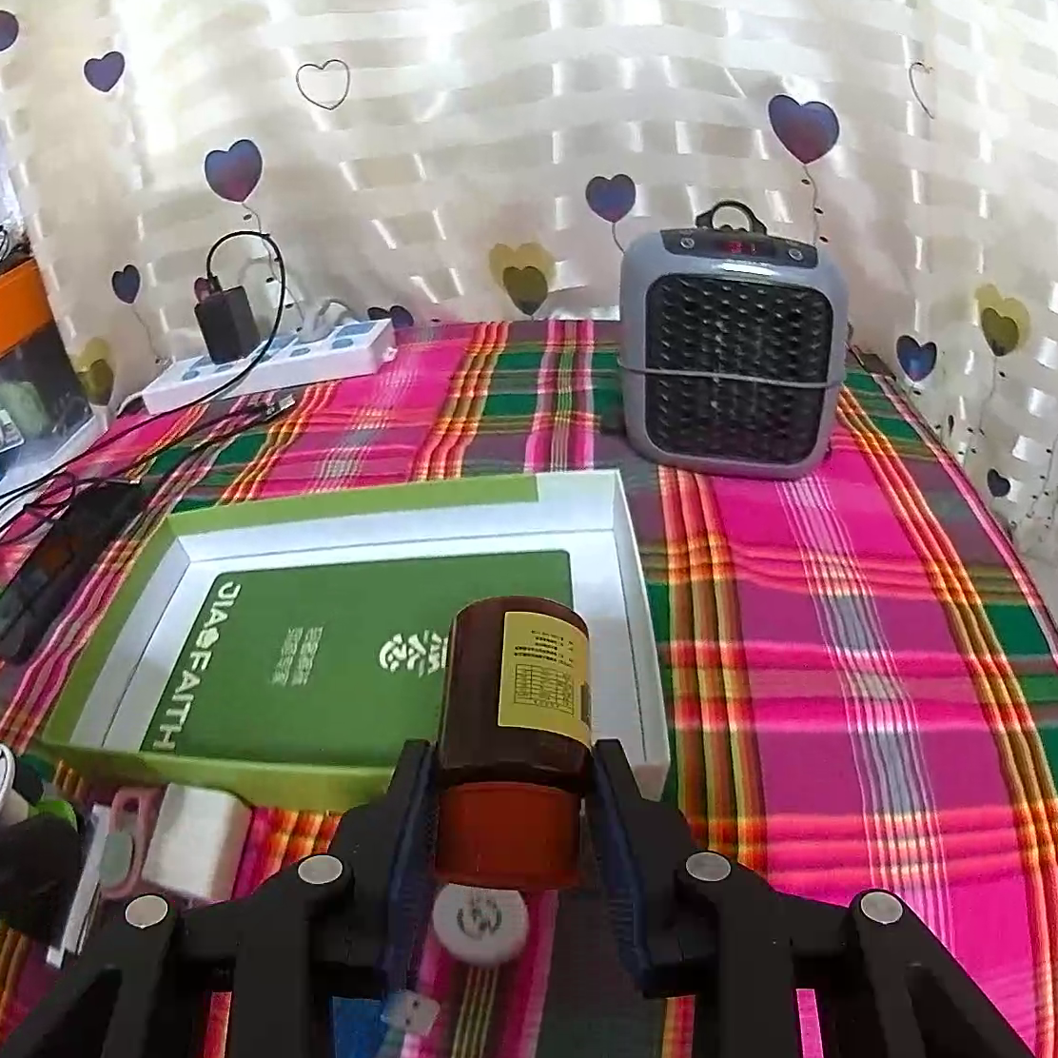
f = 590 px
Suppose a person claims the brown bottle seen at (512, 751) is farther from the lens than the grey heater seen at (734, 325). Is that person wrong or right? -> wrong
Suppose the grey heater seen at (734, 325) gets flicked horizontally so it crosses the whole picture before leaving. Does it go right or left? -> left
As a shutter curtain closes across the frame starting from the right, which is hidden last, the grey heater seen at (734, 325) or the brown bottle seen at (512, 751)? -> the brown bottle
